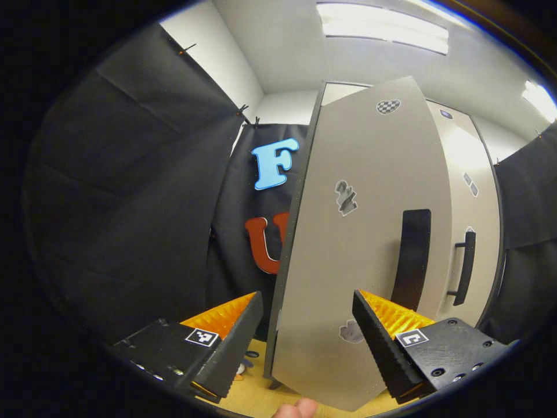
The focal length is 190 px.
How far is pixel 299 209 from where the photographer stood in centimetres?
32.1

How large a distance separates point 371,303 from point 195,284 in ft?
2.888

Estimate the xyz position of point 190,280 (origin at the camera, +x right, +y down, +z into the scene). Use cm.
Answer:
(-42.7, 36.7, 74.4)

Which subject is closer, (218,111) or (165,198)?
(165,198)

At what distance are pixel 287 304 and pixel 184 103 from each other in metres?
0.923

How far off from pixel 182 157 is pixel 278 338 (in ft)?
2.636

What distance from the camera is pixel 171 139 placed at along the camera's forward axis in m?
0.642

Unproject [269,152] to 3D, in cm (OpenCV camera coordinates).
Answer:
(-5.8, -35.1, 98.8)

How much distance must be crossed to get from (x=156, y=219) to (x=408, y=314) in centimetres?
78.2

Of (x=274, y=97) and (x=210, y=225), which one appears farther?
(x=274, y=97)

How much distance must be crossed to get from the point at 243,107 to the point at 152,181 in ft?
2.661

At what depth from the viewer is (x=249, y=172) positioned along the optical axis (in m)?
1.009

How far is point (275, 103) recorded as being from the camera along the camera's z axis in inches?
70.59

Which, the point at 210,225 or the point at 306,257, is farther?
the point at 210,225

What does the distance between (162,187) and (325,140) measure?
0.641 metres

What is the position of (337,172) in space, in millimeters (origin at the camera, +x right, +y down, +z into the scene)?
(97, -70, 294)

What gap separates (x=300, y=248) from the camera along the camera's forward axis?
29.6 centimetres

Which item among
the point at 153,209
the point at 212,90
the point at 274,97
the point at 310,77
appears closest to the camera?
the point at 153,209

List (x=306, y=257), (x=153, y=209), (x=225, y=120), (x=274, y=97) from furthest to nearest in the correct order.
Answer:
(x=274, y=97), (x=225, y=120), (x=153, y=209), (x=306, y=257)

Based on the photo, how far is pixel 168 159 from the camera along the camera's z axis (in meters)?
0.649

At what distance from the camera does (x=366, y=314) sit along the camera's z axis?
9.6cm

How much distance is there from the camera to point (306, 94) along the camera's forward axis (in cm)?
169.2

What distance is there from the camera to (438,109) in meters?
0.308
